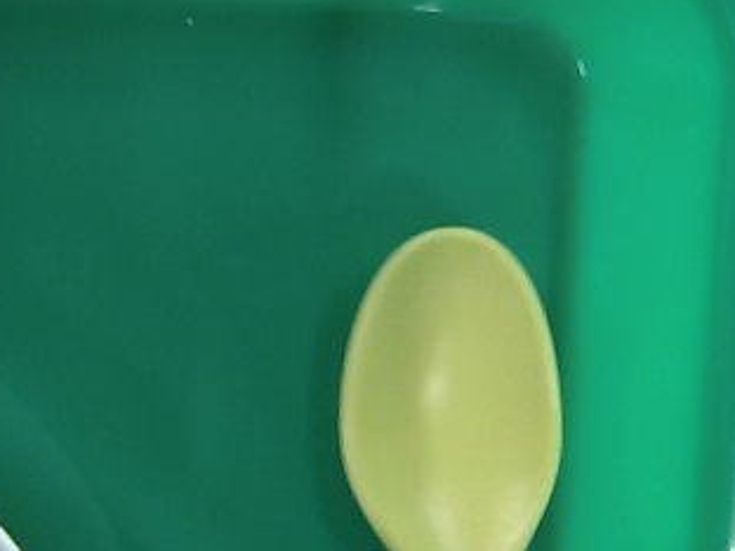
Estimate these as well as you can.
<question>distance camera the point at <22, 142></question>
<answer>around 0.163 m</answer>
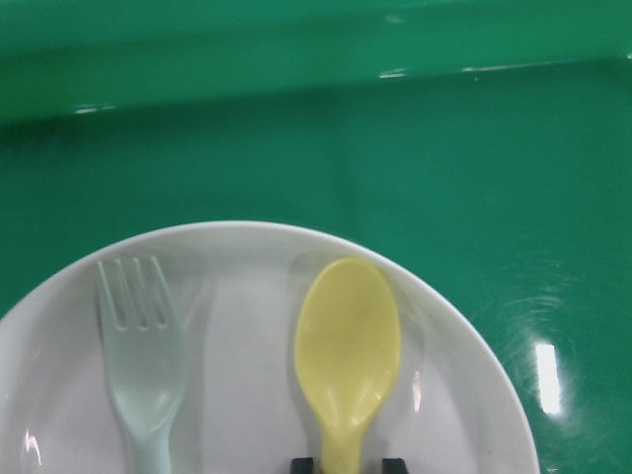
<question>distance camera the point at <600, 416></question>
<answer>around 0.164 m</answer>
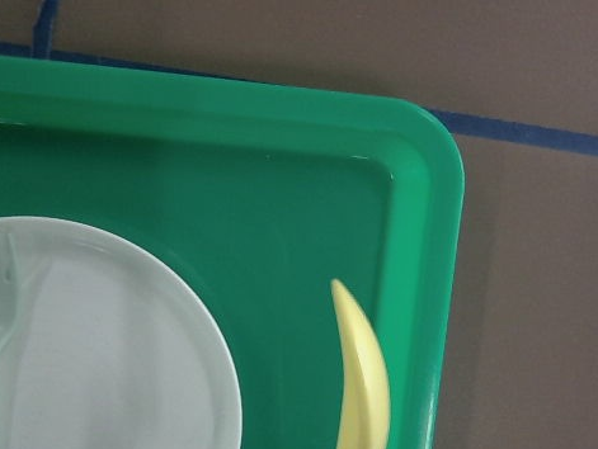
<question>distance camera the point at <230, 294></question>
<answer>around 0.283 m</answer>
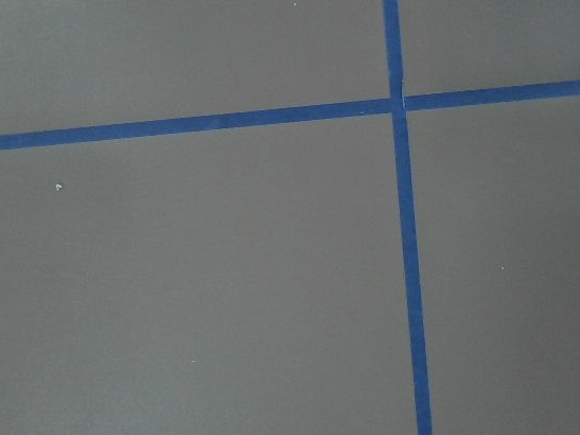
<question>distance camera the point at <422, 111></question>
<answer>around 0.328 m</answer>
